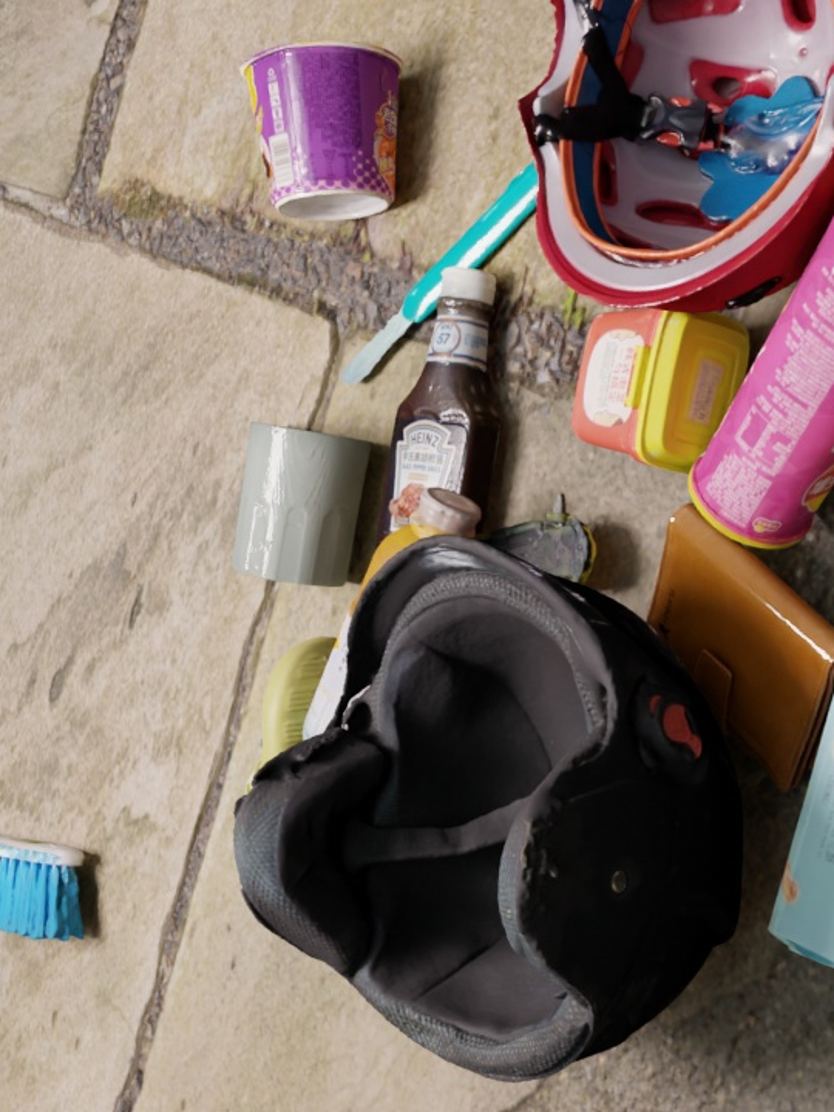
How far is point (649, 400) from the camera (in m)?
0.766
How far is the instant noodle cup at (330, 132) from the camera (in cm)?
97.5
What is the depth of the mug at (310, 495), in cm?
99.3
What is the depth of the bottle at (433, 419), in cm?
92.4
